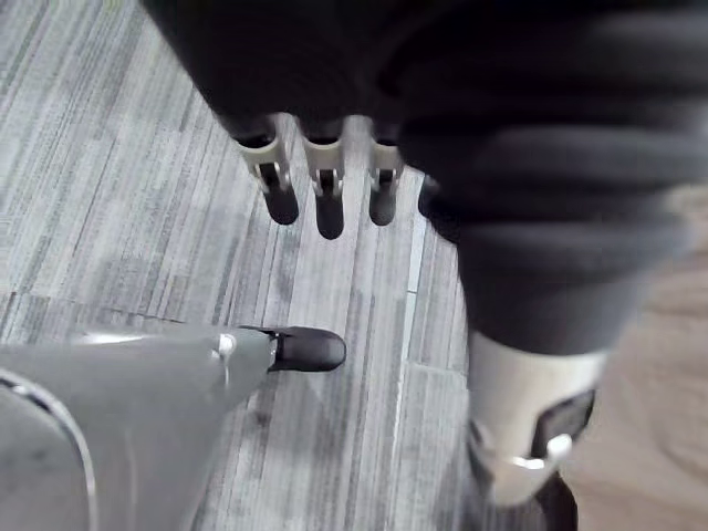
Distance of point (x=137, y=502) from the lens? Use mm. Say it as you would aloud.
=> one hundred fifty-two millimetres
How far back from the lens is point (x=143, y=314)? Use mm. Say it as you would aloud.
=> five hundred fourteen millimetres
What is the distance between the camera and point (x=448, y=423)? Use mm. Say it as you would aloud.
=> five hundred sixty-three millimetres
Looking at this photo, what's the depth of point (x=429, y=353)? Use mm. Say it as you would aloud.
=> five hundred eighty millimetres
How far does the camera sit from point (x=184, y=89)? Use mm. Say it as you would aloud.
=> five hundred ninety-two millimetres
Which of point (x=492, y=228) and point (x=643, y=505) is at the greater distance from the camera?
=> point (x=643, y=505)
